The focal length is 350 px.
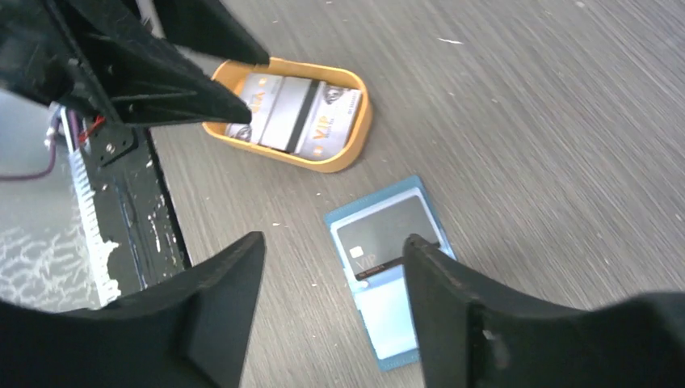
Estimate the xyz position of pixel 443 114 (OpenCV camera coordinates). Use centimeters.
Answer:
(10.7, -8.6, 35.5)

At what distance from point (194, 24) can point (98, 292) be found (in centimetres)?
36.9

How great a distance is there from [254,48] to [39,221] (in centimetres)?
46.0

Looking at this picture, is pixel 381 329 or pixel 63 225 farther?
pixel 63 225

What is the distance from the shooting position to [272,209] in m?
0.390

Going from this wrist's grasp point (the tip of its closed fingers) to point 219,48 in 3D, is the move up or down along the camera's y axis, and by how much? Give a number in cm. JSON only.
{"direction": "up", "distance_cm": 12.3}

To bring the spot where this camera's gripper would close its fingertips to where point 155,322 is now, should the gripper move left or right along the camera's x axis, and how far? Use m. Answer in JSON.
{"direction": "left", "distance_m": 0.030}

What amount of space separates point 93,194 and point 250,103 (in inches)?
10.27

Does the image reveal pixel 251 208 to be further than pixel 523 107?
Yes

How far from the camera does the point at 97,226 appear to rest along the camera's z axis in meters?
0.456

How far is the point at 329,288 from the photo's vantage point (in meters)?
0.352

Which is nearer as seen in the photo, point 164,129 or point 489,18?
point 489,18

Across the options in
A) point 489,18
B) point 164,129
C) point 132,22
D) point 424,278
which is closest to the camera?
point 424,278

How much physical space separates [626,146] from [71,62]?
0.408 meters

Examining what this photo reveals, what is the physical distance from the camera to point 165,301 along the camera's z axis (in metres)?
0.076

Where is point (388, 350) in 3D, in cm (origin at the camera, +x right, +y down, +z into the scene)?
(4.6, 13.8, 31.6)

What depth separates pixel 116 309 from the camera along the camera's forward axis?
69mm

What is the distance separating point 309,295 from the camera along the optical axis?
1.170ft

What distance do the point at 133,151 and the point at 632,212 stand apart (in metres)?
0.557

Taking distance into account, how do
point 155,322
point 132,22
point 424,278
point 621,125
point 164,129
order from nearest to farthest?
1. point 155,322
2. point 424,278
3. point 132,22
4. point 621,125
5. point 164,129

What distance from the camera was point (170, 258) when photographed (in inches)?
16.38

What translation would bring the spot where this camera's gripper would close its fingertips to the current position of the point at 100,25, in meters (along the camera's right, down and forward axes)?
(-0.105, -0.096, 0.007)

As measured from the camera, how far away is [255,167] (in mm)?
408

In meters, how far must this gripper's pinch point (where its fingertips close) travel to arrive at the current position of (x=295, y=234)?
0.231

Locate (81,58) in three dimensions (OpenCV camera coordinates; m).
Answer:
(-0.127, -0.069, 0.171)

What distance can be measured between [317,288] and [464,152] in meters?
0.199

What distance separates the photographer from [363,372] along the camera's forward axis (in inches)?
12.85
